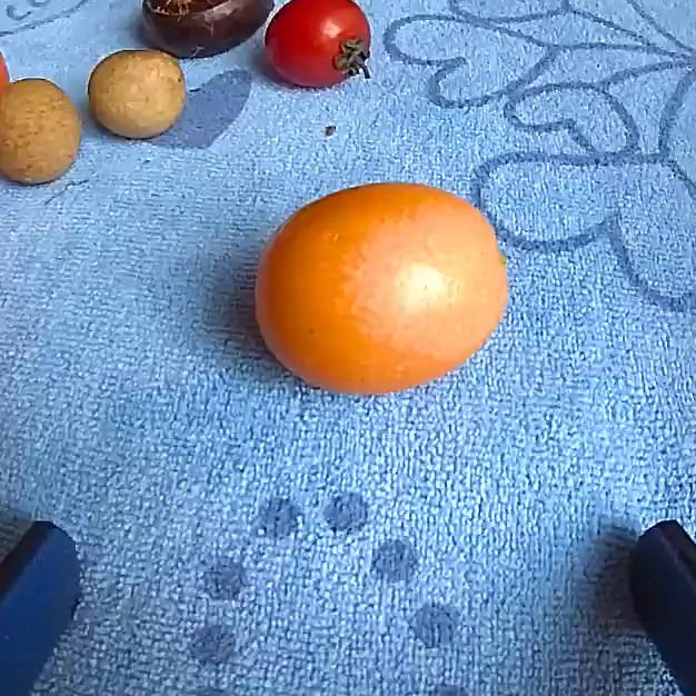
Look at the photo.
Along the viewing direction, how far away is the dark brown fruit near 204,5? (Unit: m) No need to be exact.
around 0.18 metres
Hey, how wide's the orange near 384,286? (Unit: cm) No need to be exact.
around 4 centimetres
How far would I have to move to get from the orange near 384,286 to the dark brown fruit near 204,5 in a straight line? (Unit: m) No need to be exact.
around 0.13 metres
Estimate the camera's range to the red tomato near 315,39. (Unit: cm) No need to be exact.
around 17 centimetres
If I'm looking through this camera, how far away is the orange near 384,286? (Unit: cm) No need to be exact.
around 11 centimetres
